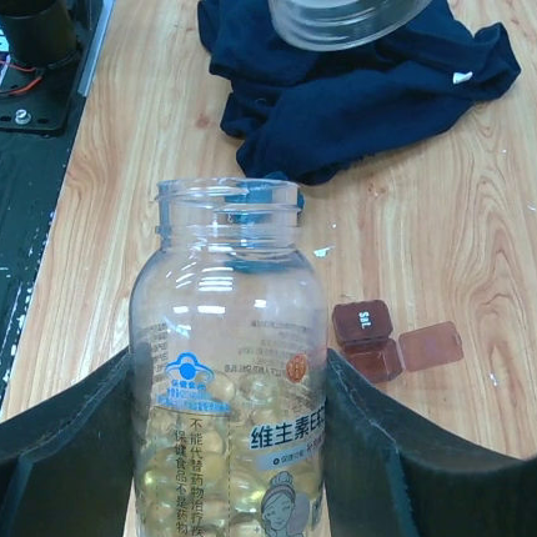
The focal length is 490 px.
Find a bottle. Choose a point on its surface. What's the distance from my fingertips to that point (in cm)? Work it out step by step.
Where the fingertips would meet: pixel (231, 360), depth ≈ 14.9 cm
Bottle: pixel (229, 315), depth ≈ 10.4 cm
Ahead = object depth − fingertip depth = 10.4 − 14.9 = -4.5 cm
Right of the fingertips ≈ 0.1 cm
Down from the fingertips ≈ -1.6 cm
Total distance = √(ahead² + right² + down²) = √((-4.5)² + 0.1² + (-1.6)²) = 4.8 cm
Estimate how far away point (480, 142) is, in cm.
44.8
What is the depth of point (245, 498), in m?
0.11
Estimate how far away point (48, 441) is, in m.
0.08
